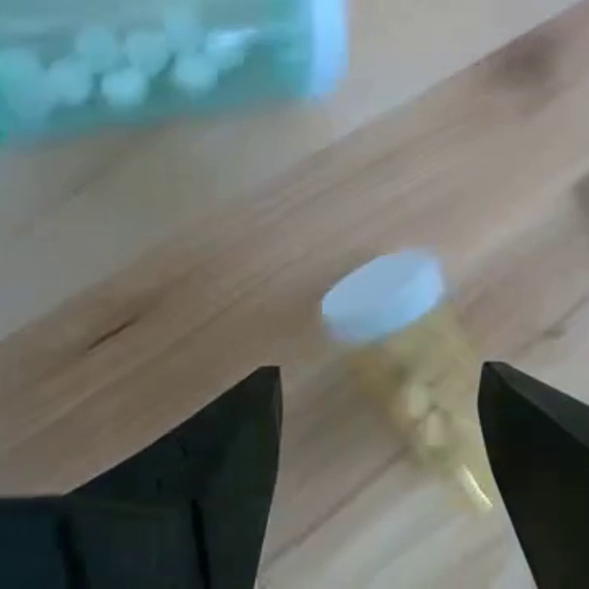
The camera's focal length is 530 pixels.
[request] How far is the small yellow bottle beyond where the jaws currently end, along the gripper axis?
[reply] ~26 mm
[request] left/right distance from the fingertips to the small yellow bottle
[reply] 10 mm to the right
